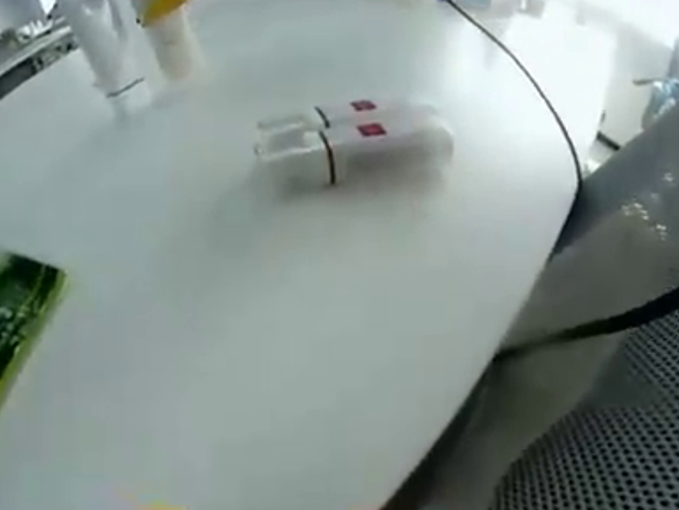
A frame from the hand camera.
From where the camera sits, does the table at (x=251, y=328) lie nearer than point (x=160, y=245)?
Yes.
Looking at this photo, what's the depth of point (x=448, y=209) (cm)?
The depth is 21.3 cm.
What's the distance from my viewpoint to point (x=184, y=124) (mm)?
About 295 mm from the camera.
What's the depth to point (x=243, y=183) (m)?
That's 0.231 m.
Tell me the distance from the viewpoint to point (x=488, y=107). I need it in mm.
Roughly 310 mm.
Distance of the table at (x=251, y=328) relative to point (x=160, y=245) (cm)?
I'd say 8.4 cm.
